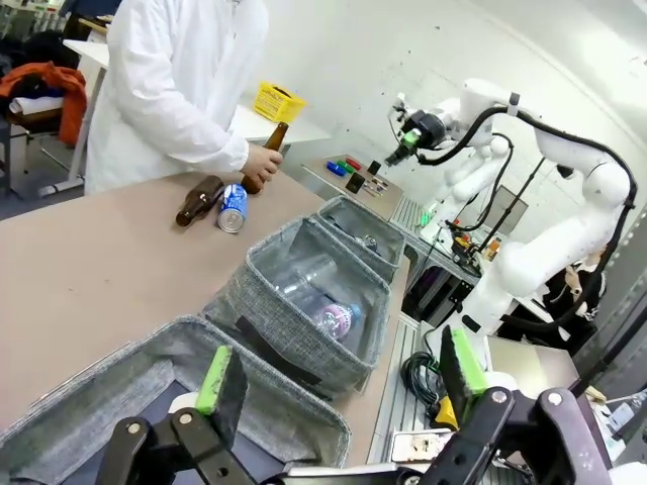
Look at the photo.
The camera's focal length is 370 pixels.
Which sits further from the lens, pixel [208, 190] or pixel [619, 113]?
pixel [619, 113]
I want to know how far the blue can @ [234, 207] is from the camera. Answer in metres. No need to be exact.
0.69 meters
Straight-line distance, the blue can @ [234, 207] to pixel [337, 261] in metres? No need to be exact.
0.22 meters
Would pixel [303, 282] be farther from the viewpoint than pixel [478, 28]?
no
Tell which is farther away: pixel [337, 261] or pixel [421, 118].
pixel [421, 118]
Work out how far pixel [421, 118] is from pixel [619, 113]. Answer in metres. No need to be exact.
2.84 meters
